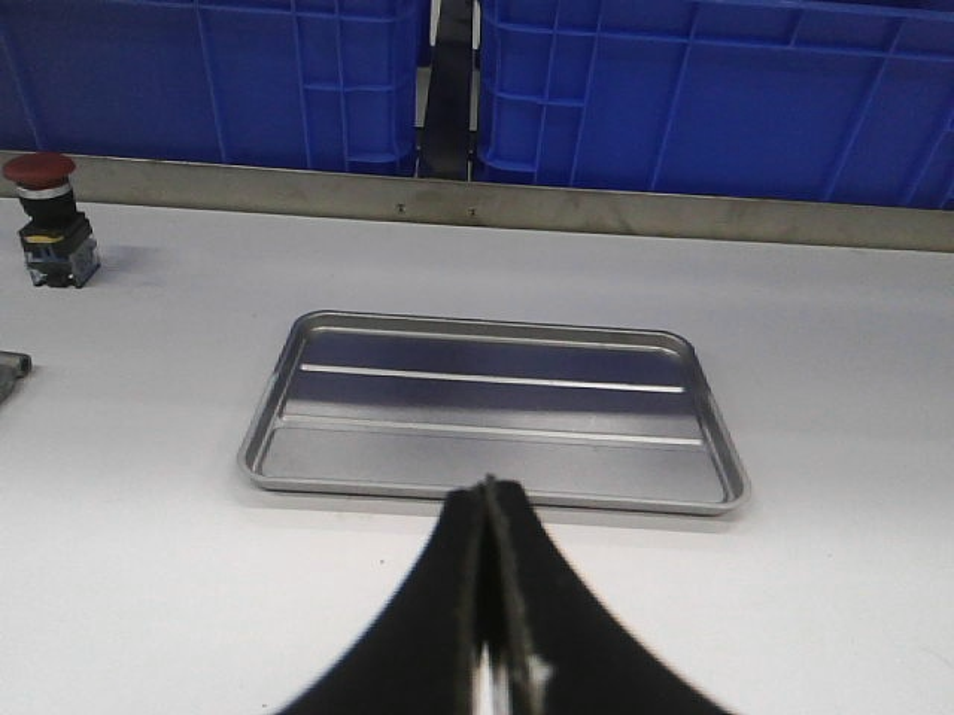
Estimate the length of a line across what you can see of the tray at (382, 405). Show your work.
True span ≈ 23.9 cm
Edges: (263, 398), (723, 425)
Span in the image = √((723 − 263)² + (425 − 398)²) = 461 px
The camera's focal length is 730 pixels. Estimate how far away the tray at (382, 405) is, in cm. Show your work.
Depth = focal length × true span ÷ span in the image = 730 × 23.9 ÷ 461 = 37.8 cm
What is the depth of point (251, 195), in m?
0.58
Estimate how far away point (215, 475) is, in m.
0.34
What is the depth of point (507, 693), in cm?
7.8
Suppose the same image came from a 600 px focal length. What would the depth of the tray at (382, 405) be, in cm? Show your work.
Depth = focal length × true span ÷ span in the image = 600 × 23.9 ÷ 461 = 31.1 cm
